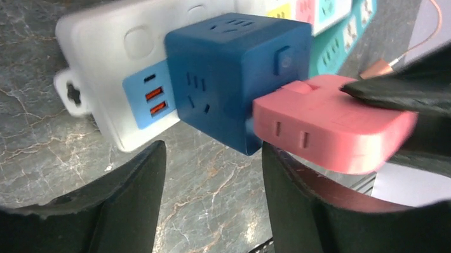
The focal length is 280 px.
Tell me if the gripper is on the right or left side of the pink plug located at <329, 127> as shown in the photo. Answer: left
left or right: which way does the blue cube adapter located at <229, 74> go to reach the pink plug located at <329, 127>? Answer: right
Which way does the pink plug located at <329, 127> have to go in the picture to reach the blue cube adapter located at <229, 74>? Up or down? Answer: up
